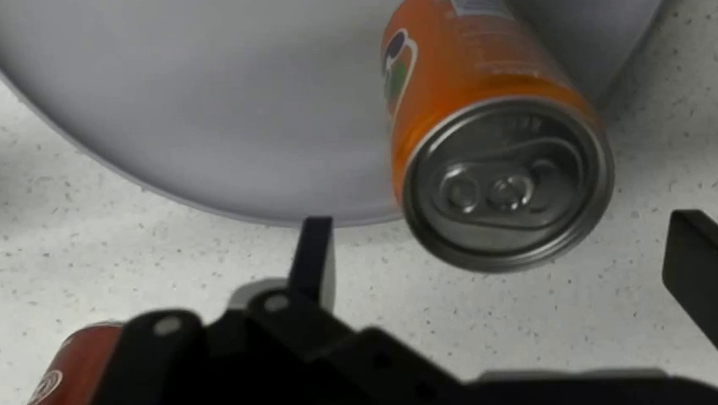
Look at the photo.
Quick one: how much further out is the spot at 74,336 than the spot at 376,142 in cm?
=> It's 5.7 cm farther away.
Give the depth of the spot at 378,187 relative to the camera. Use cm.
=> Estimated at 26.8 cm.
Check whether the distance from the camera to the spot at 450,257 is below 9.4 cm.
=> no
Length of the straight line joining the spot at 162,106 and the spot at 376,142 in cm?
=> About 8.8 cm.
